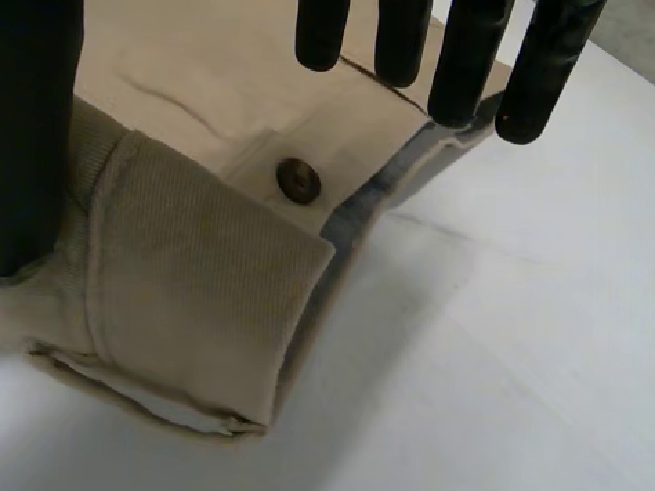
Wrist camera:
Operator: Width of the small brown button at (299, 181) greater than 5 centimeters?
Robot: No.
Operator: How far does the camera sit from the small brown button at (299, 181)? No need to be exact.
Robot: 21 centimeters.
